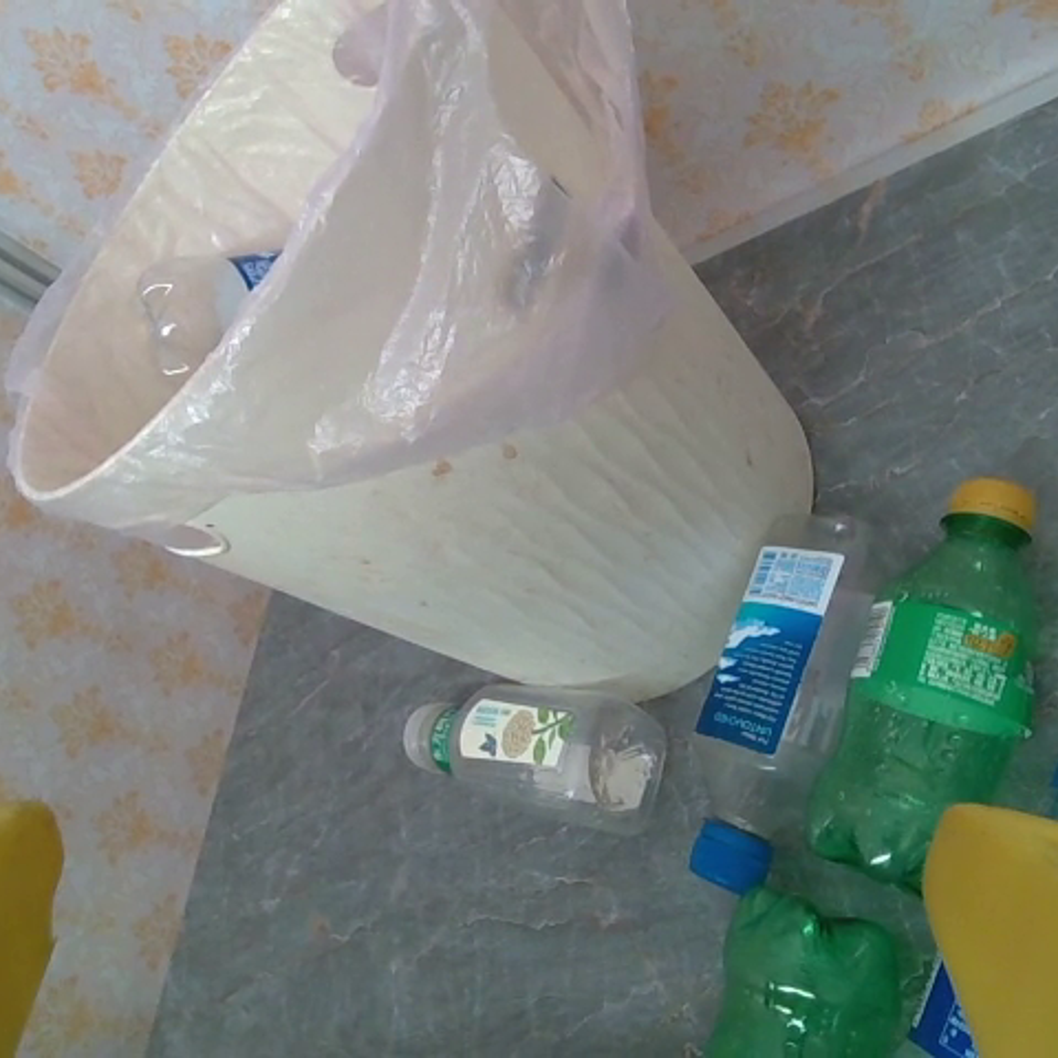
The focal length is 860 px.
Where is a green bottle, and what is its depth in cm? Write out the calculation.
Location: (810, 979)
Opposite edges: (726, 943), (886, 933)
Size in the image = √((886 - 726)² + (943 - 933)²) = 160 px
Physical size ≈ 5.6 cm
Depth = focal length × physical size / size in the image = 860 × 5.6 / 160 = 30.1 cm
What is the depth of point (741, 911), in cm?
32.7
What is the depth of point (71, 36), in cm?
55.1
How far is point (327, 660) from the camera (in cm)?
67.3
